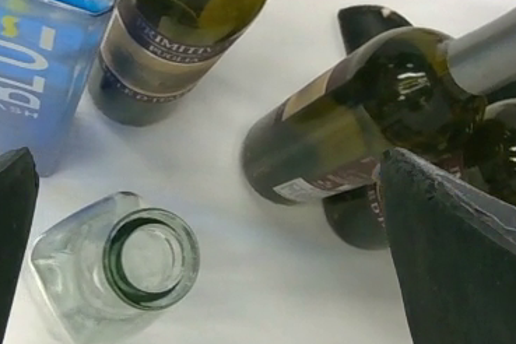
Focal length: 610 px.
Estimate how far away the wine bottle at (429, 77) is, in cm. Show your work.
Actual size ~ 7.0 cm
Edge pixels: (414, 26), (452, 154)
Size in the image = sqrt((452 - 414)**2 + (154 - 26)**2) = 134 px
Depth = focal length * actual size / size in the image = 610 * 7.0 / 134 = 31.9 cm
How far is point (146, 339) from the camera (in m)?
0.414
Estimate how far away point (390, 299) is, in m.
0.480
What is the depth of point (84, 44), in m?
0.208
